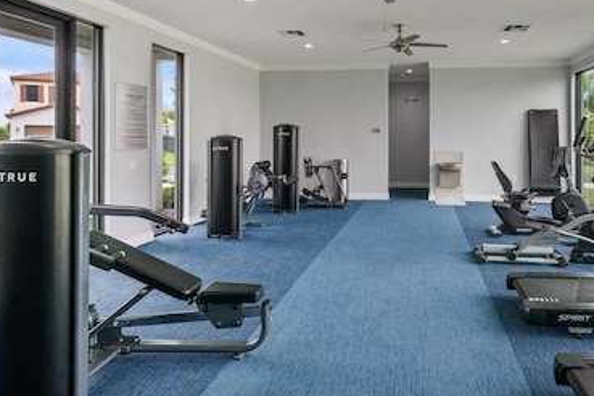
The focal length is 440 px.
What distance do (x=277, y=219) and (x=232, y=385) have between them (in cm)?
484

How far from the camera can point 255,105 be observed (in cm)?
939

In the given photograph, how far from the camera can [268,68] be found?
31.0 ft

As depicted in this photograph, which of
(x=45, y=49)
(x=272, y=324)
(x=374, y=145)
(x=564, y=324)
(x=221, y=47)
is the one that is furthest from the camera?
(x=374, y=145)

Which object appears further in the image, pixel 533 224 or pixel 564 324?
pixel 533 224

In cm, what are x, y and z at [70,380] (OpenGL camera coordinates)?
(-96, -78, -226)

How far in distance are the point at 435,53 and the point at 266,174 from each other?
377cm

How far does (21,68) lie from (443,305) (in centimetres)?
430

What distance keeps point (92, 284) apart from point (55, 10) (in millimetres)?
2661

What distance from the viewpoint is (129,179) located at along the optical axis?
5.73 meters

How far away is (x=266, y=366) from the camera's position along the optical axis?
9.04 ft

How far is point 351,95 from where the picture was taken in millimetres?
8978

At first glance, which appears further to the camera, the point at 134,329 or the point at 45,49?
the point at 45,49

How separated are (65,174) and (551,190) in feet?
27.3

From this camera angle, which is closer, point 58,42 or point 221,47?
point 58,42

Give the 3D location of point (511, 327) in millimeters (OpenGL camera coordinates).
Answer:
(1503, -901, -2987)

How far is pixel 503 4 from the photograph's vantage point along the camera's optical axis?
4483 mm

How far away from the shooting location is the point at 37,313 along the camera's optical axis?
217cm

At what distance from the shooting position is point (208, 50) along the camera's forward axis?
738cm

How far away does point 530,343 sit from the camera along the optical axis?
9.03ft

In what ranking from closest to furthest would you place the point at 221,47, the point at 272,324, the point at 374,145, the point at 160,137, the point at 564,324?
the point at 564,324 → the point at 272,324 → the point at 160,137 → the point at 221,47 → the point at 374,145

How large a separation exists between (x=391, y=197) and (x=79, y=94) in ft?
20.5

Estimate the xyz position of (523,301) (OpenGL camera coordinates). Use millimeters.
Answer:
(1610, -734, -2988)
